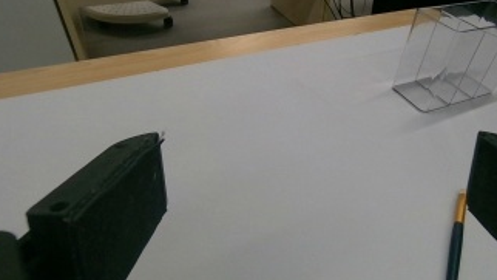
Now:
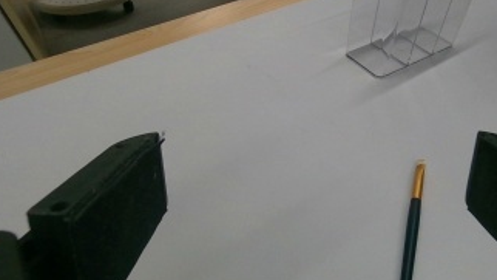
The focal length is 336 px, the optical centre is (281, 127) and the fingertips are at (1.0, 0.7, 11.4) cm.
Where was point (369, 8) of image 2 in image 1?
[419, 48]
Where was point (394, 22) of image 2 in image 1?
[443, 63]
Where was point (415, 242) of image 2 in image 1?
[458, 261]
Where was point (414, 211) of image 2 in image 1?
[457, 233]
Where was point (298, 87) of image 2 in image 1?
[346, 111]
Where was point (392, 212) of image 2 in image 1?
[435, 232]
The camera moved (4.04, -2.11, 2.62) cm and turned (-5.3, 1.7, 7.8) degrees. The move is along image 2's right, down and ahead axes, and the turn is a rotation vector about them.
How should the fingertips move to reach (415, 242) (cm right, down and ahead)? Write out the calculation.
In image 1: (458, 261)
Lens distortion: small
Without the rotation = (458, 261) rotated by (5.3, -1.7, -7.8) degrees = (454, 201)
Disparity in y = 201 - 242 = -41 px
Pixels from centre = 201 - 127 = 74 px
Depth = (focal length × move down - pixels from centre × move ahead) / disparity = (336 × (-2.11) - 74 × 2.62) / (-41) = (-708.96 - 193.88) / (-41) = -902.84 / (-41) = 22.0 cm
Right of the camera = (x - centre x) × depth / focal length = (415 - 281) × 22.0 / 336 = 8.8 cm
Down from the camera = (y - centre y) × depth / focal length = (242 - 127) × 22.0 / 336 = 7.5 cm
From the fingertips = (right, down, depth) - fingertips = (8.8, 7.5, 22.0) - (1.0, 0.7, 11.4) = (7.8, 6.8, 10.6) cm
Between the fingers? no
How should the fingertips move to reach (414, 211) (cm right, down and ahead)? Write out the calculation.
In image 1: (457, 233)
Lens distortion: small
Without the rotation = (457, 233) rotated by (5.3, -1.7, -7.8) degrees = (451, 175)
Disparity in x = 451 - 414 = 37 px
Pixels from centre = 451 - 281 = 170 px
Depth = (focal length × move right - pixels from centre × move ahead) / disparity = (336 × 4.04 - 170 × 2.62) / 37 = (1357.44 - 445.4) / 37 = 912.04 / 37 = 24.6 cm
Right of the camera = (x - centre x) × depth / focal length = (414 - 281) × 24.6 / 336 = 9.7 cm
Down from the camera = (y - centre y) × depth / focal length = (211 - 127) × 24.6 / 336 = 6.2 cm
From the fingertips = (right, down, depth) - fingertips = (9.7, 6.2, 24.6) - (1.0, 0.7, 11.4) = (8.7, 5.5, 13.2) cm
Between the fingers? no
